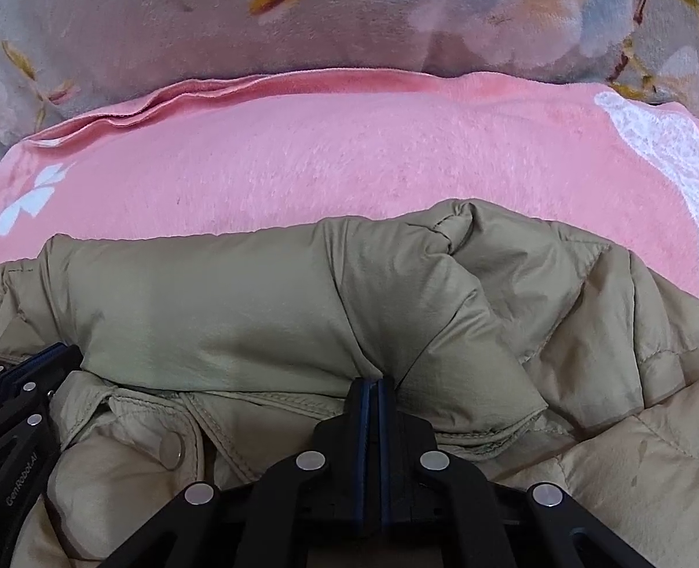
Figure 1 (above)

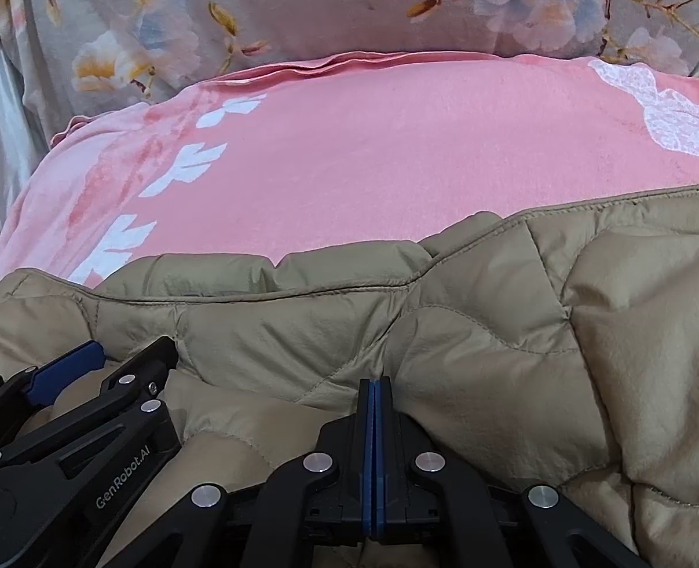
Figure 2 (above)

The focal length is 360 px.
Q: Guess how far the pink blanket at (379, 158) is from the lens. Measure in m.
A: 0.288 meters
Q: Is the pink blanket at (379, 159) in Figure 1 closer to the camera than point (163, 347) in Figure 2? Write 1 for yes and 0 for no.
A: 0
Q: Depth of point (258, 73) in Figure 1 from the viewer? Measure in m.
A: 0.253 meters
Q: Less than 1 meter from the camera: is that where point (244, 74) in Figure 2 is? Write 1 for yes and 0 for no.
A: 1
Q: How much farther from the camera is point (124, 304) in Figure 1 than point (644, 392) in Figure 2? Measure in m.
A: 0.059 meters
